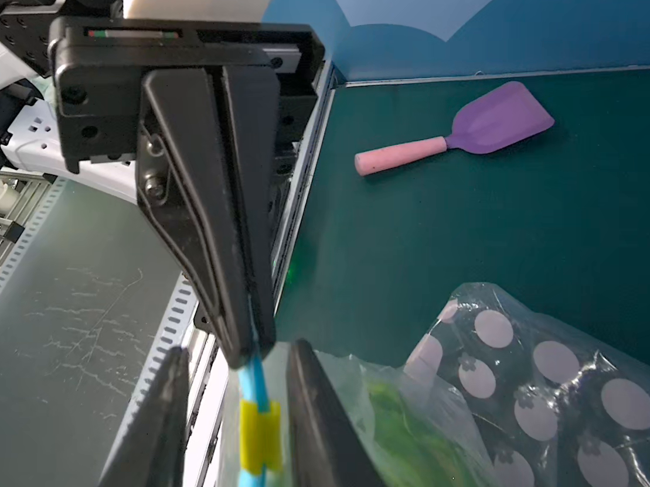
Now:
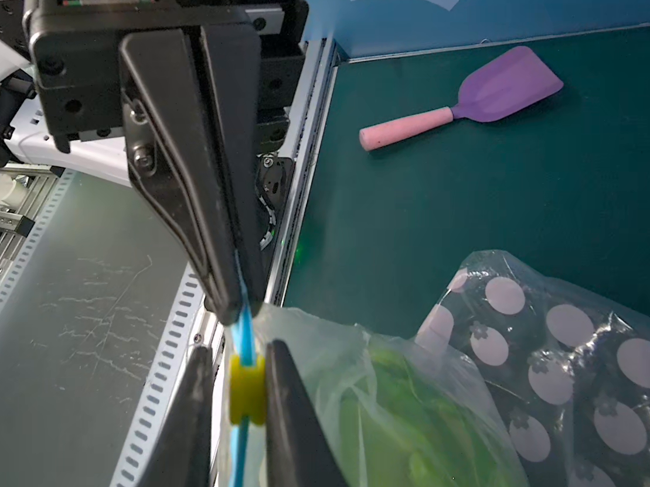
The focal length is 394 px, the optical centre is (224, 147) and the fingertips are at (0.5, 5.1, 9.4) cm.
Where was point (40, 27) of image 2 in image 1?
[67, 59]
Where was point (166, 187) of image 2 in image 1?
[175, 217]
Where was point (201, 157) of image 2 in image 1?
[219, 199]
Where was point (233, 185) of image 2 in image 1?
[248, 229]
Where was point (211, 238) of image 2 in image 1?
[226, 281]
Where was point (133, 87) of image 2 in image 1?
[154, 122]
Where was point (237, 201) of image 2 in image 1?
[251, 245]
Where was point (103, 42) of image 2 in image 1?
[127, 76]
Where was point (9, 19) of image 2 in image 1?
[22, 32]
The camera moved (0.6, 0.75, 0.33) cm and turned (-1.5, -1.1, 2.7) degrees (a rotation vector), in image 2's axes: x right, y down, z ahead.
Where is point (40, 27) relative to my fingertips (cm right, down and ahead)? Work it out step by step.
In image 1: (67, 59)
Lens distortion: small, but non-square pixels can throw off triangulation
Estimated depth ≈ 12.3 cm
Right of the camera ≈ -5.8 cm
Down from the camera ≈ -3.5 cm
Offset = (right, down, depth) − fingertips = (-5.8, -3.5, 12.3) − (0.5, 5.1, 9.4) = (-6.3, -8.6, 2.9) cm
Between the fingers? no
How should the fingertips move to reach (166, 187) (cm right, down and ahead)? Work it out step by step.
In image 1: (175, 217)
Lens distortion: small
Without the rotation = (175, 217) rotated by (1.5, 1.1, -2.7) degrees = (186, 208)
Parallax in y = 208 − 187 = 21 px
Pixels from centre = 208 − 147 = 61 px
Depth = (focal length × move down − pixels from centre × move ahead) / parallax = (394 × 0.75 − 61 × 0.33) / 21 = (295.5 − 20.13) / 21 = 275.37 / 21 = 13.1 cm
Right of the camera = (x − centre x) × depth / focal length = (166 − 224) × 13.1 / 394 = -1.9 cm
Down from the camera = (y − centre y) × depth / focal length = (187 − 147) × 13.1 / 394 = 1.3 cm
Offset = (right, down, depth) − fingertips = (-1.9, 1.3, 13.1) − (0.5, 5.1, 9.4) = (-2.4, -3.8, 3.7) cm
Between the fingers? no
